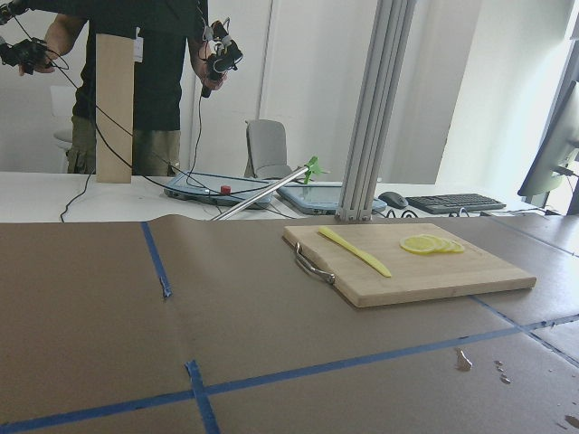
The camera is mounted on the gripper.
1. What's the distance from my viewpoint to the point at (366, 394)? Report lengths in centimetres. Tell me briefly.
Measured from the camera, the point at (366, 394) is 36.9 cm away.
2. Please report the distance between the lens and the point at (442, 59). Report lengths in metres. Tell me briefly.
In camera coordinates, the point at (442, 59) has a depth of 2.509 m.
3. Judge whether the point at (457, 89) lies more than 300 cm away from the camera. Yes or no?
No
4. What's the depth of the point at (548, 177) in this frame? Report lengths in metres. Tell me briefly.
The point at (548, 177) appears at a camera distance of 1.256 m.
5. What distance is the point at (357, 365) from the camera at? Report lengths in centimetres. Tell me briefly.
The estimated depth of the point at (357, 365) from the camera is 40.6 cm.
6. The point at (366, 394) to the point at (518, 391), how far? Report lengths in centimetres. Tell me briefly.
Going straight from the point at (366, 394) to the point at (518, 391) covers 15.5 cm.
